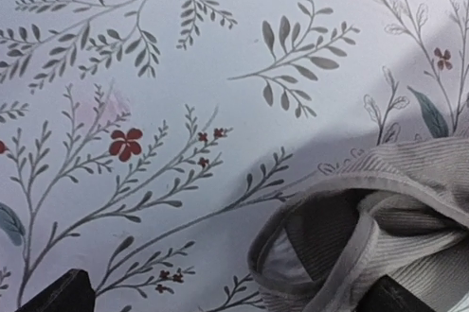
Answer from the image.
Hand cam up/down from the gripper's centerline for the ribbed grey cloth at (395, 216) ... up
the ribbed grey cloth along-axis offset from the jaw tips (millimetres) ... 16
the ribbed grey cloth lateral displacement from the jaws (millimetres; use signs: + is left) ... -61
